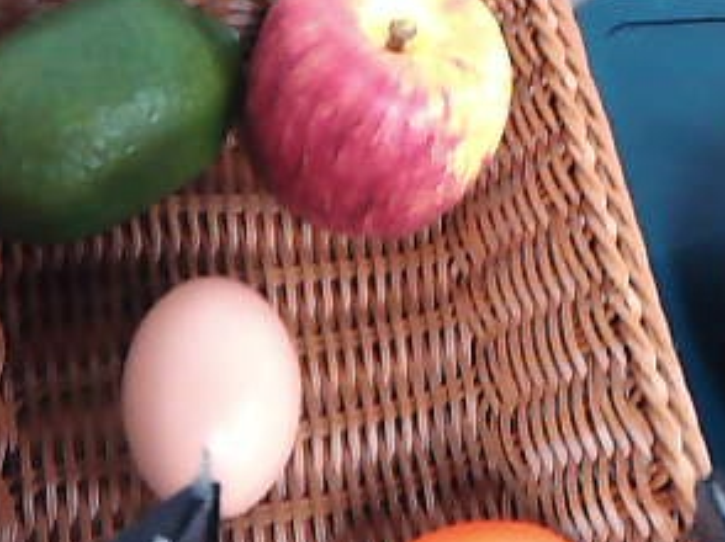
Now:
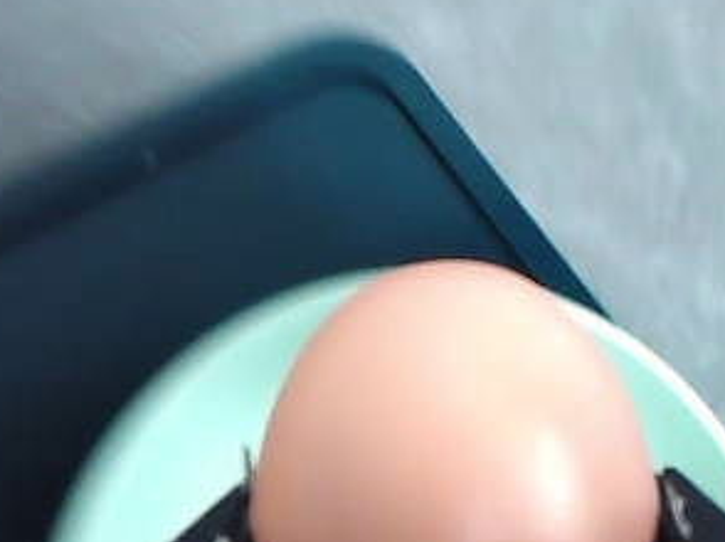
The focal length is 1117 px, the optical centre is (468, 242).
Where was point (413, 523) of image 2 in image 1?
out of view
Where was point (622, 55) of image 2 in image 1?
out of view
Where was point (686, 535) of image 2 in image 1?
on the gripper
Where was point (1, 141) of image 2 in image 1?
out of view
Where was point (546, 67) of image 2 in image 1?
out of view
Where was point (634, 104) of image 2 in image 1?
out of view
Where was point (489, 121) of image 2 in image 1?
out of view
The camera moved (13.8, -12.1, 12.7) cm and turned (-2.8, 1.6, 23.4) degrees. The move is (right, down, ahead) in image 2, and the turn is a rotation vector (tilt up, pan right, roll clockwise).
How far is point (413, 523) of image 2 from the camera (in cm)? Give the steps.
Same point in image 1: out of view, so can't triangulate
Depth ≈ 10.0 cm
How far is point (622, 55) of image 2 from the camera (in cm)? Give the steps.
Same point in image 1: out of view, so can't triangulate
Depth ≈ 34.0 cm
